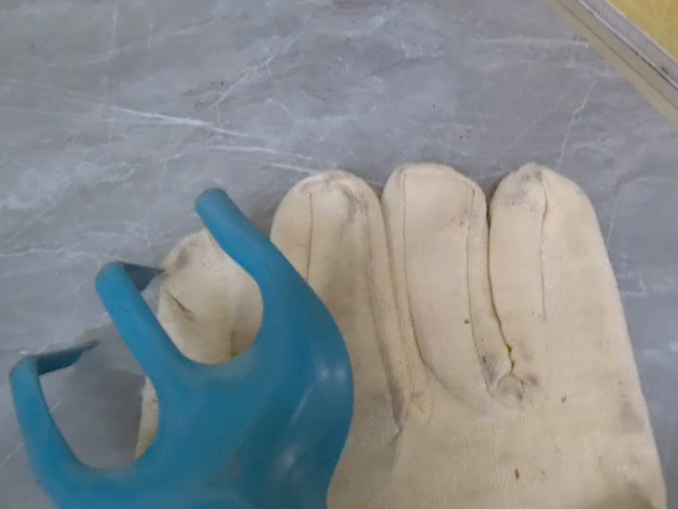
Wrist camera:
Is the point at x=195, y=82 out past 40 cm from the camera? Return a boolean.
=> false
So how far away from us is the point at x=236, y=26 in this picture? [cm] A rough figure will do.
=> 27 cm
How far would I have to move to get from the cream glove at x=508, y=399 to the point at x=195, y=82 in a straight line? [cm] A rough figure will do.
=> 17 cm
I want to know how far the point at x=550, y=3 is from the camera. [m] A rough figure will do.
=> 0.25 m
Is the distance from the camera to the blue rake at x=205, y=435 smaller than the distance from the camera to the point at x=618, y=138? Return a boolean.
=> true
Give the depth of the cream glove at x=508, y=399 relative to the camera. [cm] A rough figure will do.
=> 15 cm
